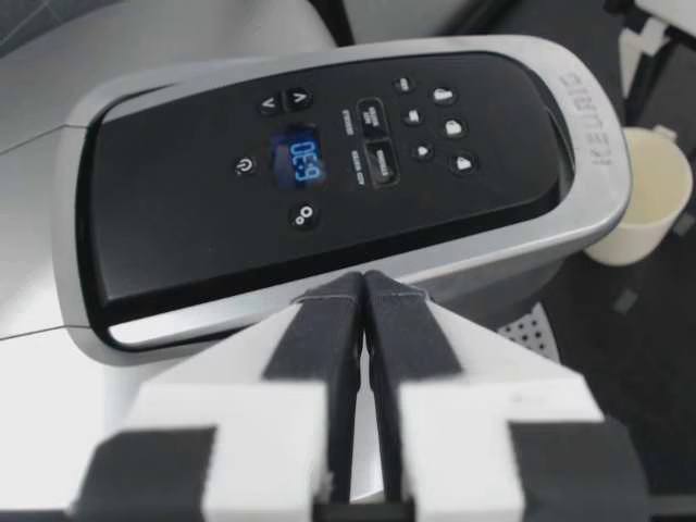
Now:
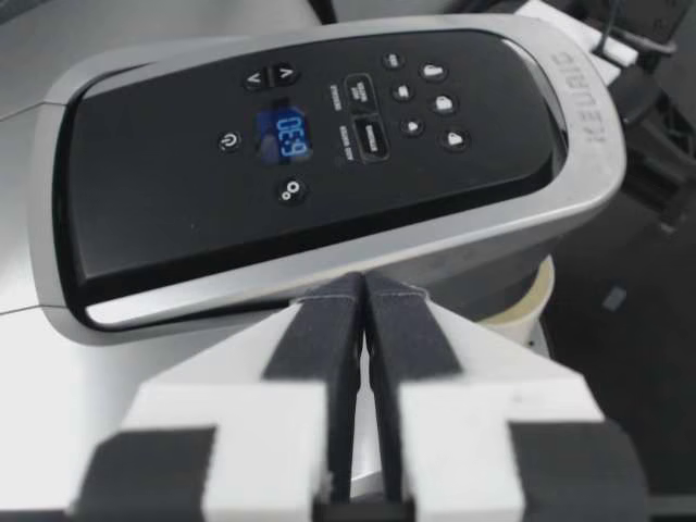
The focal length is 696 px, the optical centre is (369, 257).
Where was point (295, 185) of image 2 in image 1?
[308, 210]
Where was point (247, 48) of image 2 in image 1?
[261, 71]
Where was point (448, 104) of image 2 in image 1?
[457, 129]
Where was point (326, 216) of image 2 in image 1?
[338, 241]
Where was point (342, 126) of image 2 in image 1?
[353, 151]
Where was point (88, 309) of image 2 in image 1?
[111, 329]
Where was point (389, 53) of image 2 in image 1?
[400, 77]
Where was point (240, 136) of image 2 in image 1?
[256, 161]
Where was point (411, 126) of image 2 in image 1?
[421, 151]
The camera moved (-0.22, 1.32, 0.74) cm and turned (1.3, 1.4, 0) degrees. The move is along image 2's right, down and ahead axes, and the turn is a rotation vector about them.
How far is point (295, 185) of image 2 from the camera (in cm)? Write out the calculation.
In image 1: (308, 210)
Lens distortion: small
Corrected for the turn = (308, 210) rotated by (-1.3, -1.4, 0) degrees = (291, 226)
Shift in y = 226 - 185 = 41 px
Pixels from centre = 226 - 257 = -31 px
Depth = (focal length × move down - pixels from centre × move ahead) / shift = (696 × 1.32 - (-31) × 0.74) / 41 = (918.72 - (-22.94)) / 41 = 941.66 / 41 = 23.0 cm
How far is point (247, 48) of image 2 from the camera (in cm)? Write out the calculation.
In image 1: (261, 71)
Lens distortion: small
Corrected for the turn = (261, 71) rotated by (-1.3, -1.4, 0) degrees = (244, 87)
Shift in y = 87 - 48 = 39 px
Pixels from centre = 87 - 257 = -170 px
Depth = (focal length × move down - pixels from centre × move ahead) / shift = (696 × 1.32 - (-170) × 0.74) / 39 = (918.72 - (-125.8)) / 39 = 1044.52 / 39 = 26.8 cm
